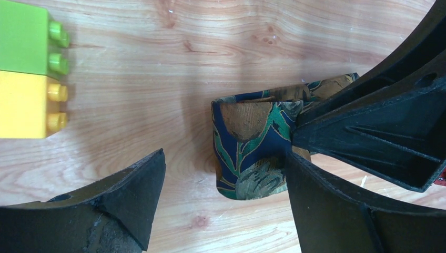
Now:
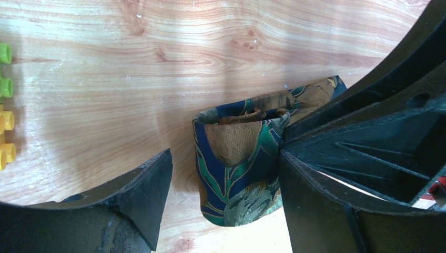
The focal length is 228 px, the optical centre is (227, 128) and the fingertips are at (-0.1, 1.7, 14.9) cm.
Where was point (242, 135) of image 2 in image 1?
[252, 113]
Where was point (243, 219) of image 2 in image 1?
[253, 193]
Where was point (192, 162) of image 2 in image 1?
[211, 144]
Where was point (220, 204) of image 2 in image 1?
[232, 177]
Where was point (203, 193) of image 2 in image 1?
[218, 169]
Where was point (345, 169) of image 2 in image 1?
[356, 155]
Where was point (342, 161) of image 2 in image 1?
[353, 145]
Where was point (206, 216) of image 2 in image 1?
[220, 191]
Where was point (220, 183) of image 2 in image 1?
[233, 158]
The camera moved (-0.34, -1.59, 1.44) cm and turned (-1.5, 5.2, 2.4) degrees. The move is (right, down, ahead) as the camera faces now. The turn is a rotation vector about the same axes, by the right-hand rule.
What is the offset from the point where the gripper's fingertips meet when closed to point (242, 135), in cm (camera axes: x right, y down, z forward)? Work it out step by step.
Same point in image 1: (252, 113)
Lens distortion: small
Without the rotation = (252, 113) rotated by (1.5, -5.2, -2.4) degrees = (230, 106)
Parallax in y = 106 - 135 = -29 px
Pixels from centre = 106 - 128 = -22 px
Depth = (focal length * move down - pixels from centre * move ahead) / parallax = (228 * (-1.59) - (-22) * 1.44) / (-29) = (-362.52 - (-31.68)) / (-29) = -330.84 / (-29) = 11.4 cm
Right of the camera = (x - centre x) * depth / focal length = (242 - 227) * 11.4 / 228 = 0.8 cm
Down from the camera = (y - centre y) * depth / focal length = (135 - 128) * 11.4 / 228 = 0.3 cm
From the fingertips = (right, down, depth) - fingertips = (0.8, 0.3, 11.4) - (-0.1, 1.7, 14.9) = (0.9, -1.4, -3.5) cm
Would the fingertips close on that exact spot? no
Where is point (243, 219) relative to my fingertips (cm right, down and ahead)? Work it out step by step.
Same point in image 1: (253, 193)
Lens distortion: small
Without the rotation = (253, 193) rotated by (1.5, -5.2, -2.4) degrees = (235, 185)
Parallax in y = 185 - 219 = -34 px
Pixels from centre = 185 - 128 = 57 px
Depth = (focal length * move down - pixels from centre * move ahead) / parallax = (228 * (-1.59) - 57 * 1.44) / (-34) = (-362.52 - 82.08) / (-34) = -444.6 / (-34) = 13.1 cm
Right of the camera = (x - centre x) * depth / focal length = (243 - 227) * 13.1 / 228 = 0.9 cm
Down from the camera = (y - centre y) * depth / focal length = (219 - 128) * 13.1 / 228 = 5.2 cm
From the fingertips = (right, down, depth) - fingertips = (0.9, 5.2, 13.1) - (-0.1, 1.7, 14.9) = (1.0, 3.5, -1.8) cm
Would the fingertips close on that exact spot? maybe
